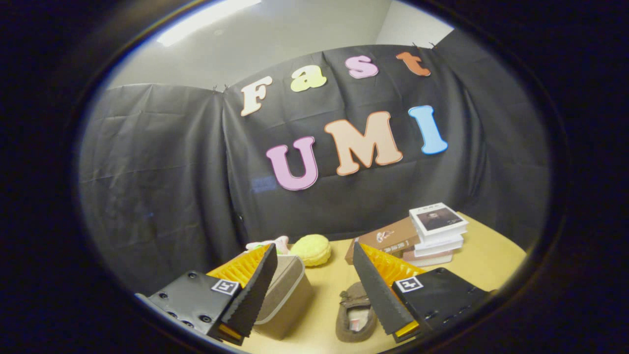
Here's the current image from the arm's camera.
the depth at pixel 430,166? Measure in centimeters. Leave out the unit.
71.0
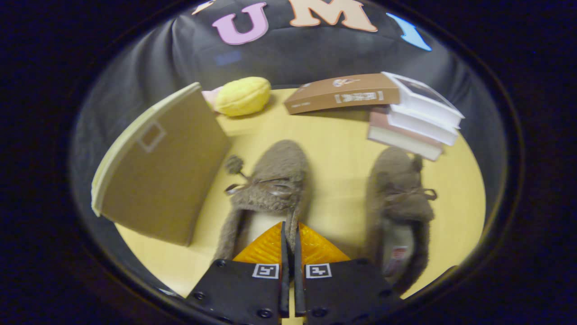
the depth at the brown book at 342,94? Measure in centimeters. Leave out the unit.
25.6
